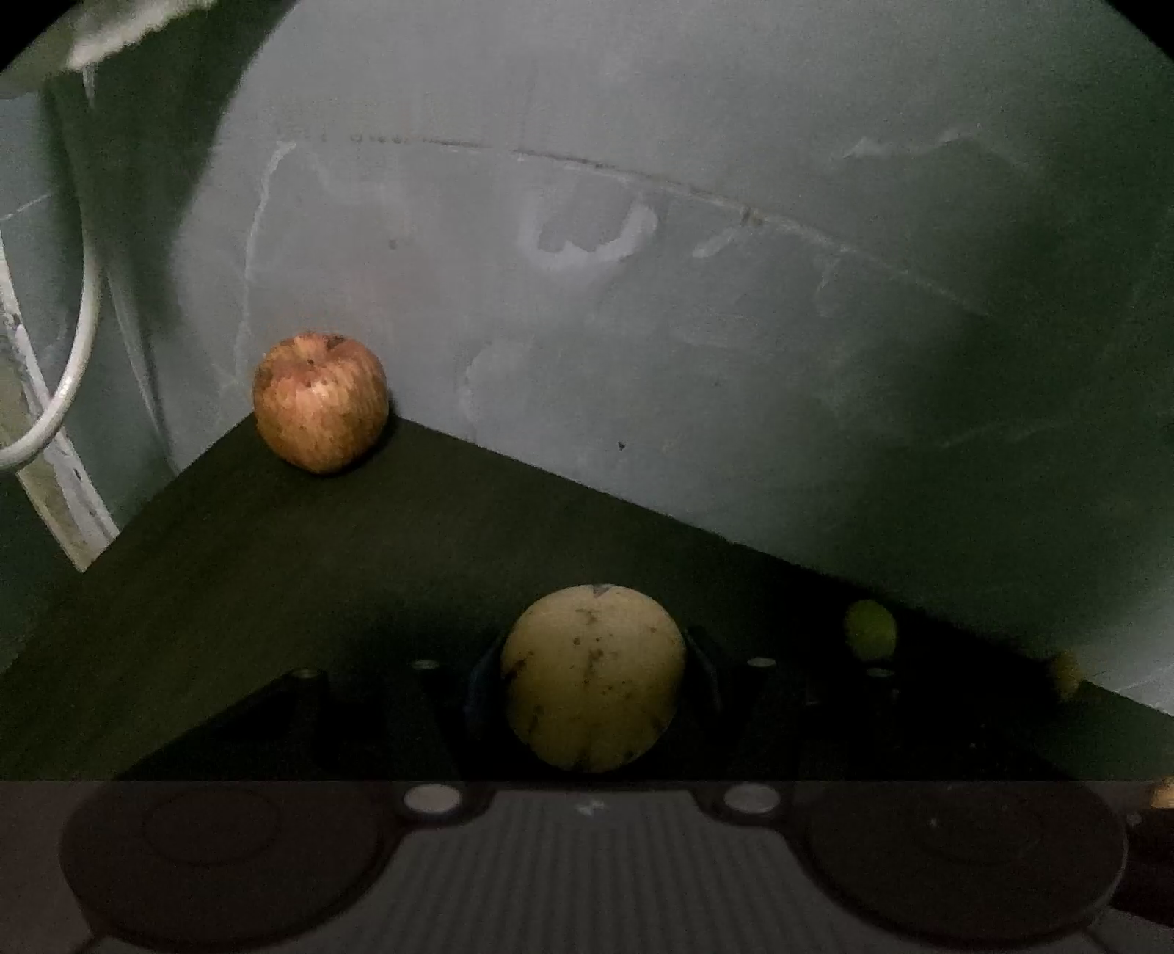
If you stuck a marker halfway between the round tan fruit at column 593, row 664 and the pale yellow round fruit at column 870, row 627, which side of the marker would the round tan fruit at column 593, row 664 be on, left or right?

left

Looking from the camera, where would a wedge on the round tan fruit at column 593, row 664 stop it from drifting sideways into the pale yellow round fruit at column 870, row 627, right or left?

right

